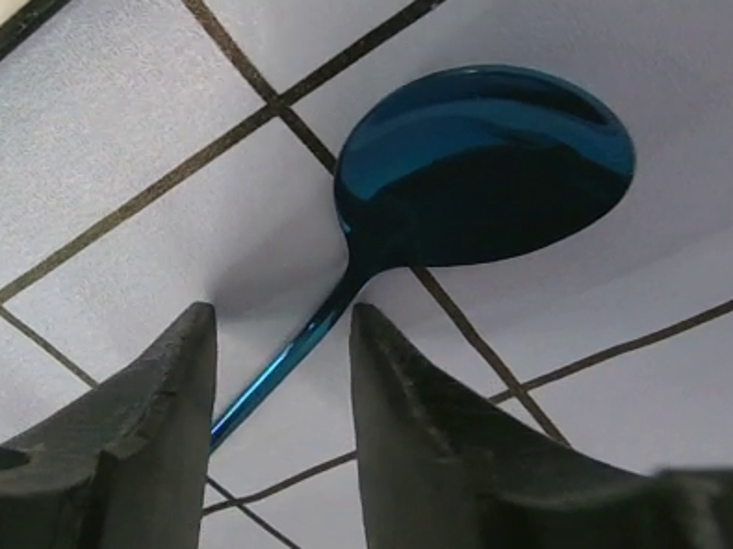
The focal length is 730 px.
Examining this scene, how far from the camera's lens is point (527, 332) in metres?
0.153

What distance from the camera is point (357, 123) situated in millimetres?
123

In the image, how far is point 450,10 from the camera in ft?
0.364

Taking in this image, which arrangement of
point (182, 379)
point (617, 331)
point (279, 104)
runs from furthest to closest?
point (617, 331)
point (279, 104)
point (182, 379)

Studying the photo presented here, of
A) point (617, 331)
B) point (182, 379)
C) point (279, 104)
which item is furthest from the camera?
point (617, 331)

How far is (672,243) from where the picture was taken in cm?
13.7

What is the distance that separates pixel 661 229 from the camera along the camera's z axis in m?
0.135

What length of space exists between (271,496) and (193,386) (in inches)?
4.06

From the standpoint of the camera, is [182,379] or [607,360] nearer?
[182,379]

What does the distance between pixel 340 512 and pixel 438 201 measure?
0.344 feet

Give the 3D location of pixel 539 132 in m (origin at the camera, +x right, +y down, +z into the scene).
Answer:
(0.027, -0.022, 0.115)

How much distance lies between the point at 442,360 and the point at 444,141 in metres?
0.057

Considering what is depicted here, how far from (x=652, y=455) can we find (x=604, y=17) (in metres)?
0.106

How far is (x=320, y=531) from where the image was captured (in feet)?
0.659

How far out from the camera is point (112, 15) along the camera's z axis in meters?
0.112

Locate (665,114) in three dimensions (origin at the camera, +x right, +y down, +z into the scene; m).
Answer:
(0.048, -0.026, 0.121)

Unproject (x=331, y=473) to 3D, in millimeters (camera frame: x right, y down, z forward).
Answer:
(-9, 50, 185)

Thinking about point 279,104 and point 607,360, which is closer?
point 279,104

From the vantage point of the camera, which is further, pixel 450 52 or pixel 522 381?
pixel 522 381

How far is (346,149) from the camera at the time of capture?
0.410 feet

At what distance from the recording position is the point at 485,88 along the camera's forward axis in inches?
4.55

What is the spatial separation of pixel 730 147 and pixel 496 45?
0.143 ft

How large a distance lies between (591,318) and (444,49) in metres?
0.065
